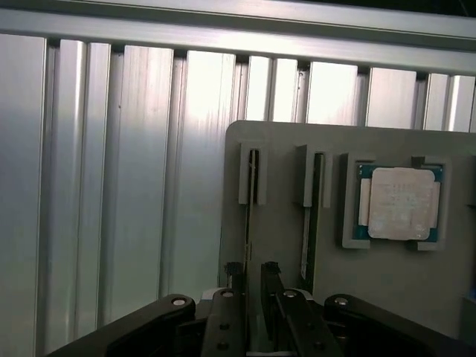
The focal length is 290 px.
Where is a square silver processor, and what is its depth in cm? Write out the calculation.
Location: (404, 193)
Edge pixels: (400, 239), (406, 168)
Size in pixels = √((406 − 400)² + (239 − 168)²) = 71 px
Actual size ≈ 4.3 cm
Distance from the camera = focal length × actual size / size in pixels = 290 × 4.3 / 71 = 17.6 cm
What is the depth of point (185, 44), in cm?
18.6
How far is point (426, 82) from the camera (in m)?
0.193
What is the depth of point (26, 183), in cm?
18.8
